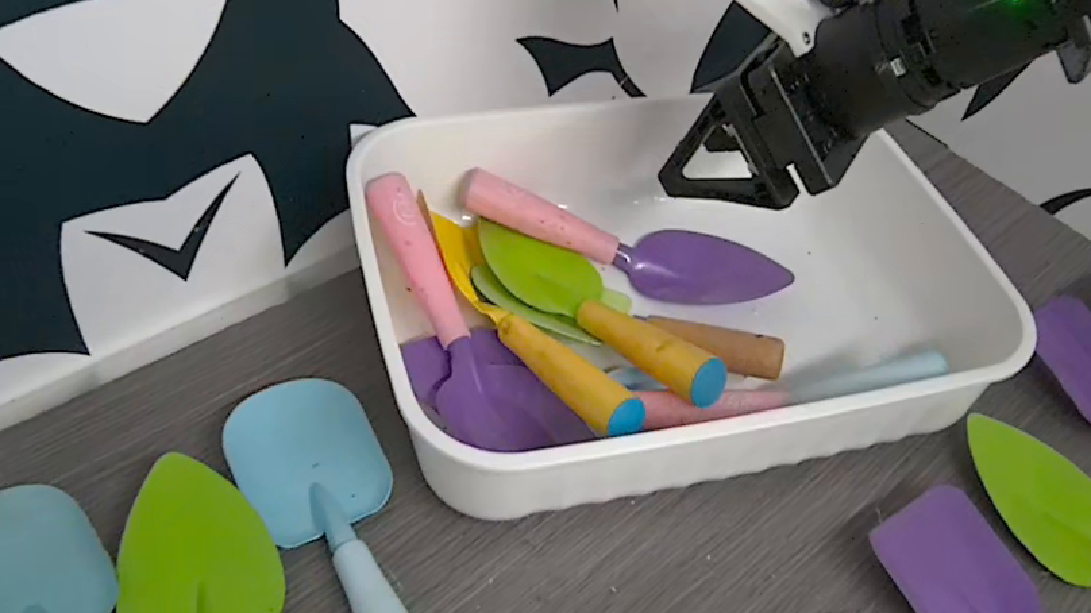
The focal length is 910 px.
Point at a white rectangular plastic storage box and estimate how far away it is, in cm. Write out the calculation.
Pixel: (895, 276)
Opposite edges: (379, 334), (963, 225)
Apparent span = sqrt((963 - 379)^2 + (334 - 225)^2) = 594 px
True span ≈ 35.0 cm
Distance = focal length * true span / apparent span = 910 * 35.0 / 594 = 53.6 cm
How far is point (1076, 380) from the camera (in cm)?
55.1
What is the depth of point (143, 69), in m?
0.44
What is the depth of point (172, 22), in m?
0.44
